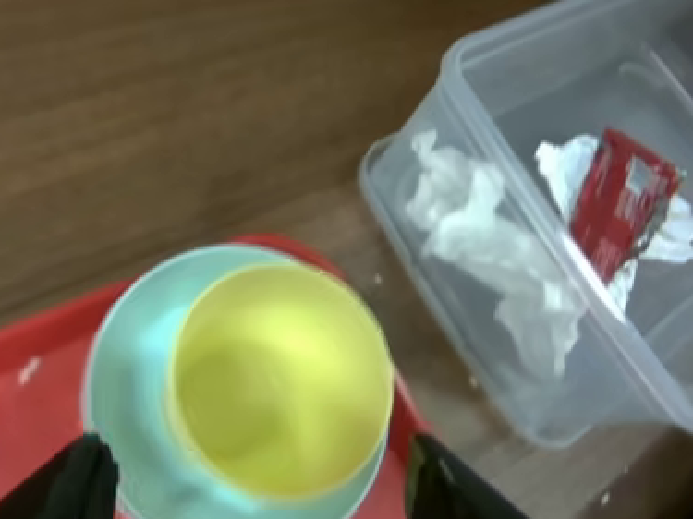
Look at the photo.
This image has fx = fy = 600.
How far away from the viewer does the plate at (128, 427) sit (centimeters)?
About 20.9 cm.
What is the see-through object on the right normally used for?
It is normally used for storing or holding things.
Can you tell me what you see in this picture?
A yellow cup or bowl sits inside a light blue-green dish on a red tray, next to a clear plastic container holding crumpled white paper and a red wrapper on a brown wood-look surface.
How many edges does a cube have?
A cube has 12 edges.
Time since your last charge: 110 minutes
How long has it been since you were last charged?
It has been 110 minutes since my last charge.
